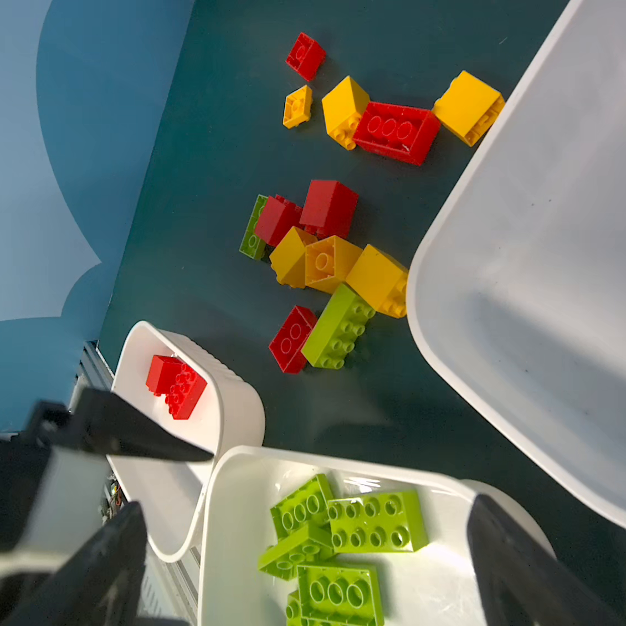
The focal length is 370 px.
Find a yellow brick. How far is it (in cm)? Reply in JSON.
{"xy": [375, 280], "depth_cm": 26.5}
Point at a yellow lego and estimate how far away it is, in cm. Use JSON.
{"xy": [467, 109], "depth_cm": 25.6}
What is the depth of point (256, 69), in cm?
49.3
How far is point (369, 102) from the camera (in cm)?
30.9
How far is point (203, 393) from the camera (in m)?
0.44
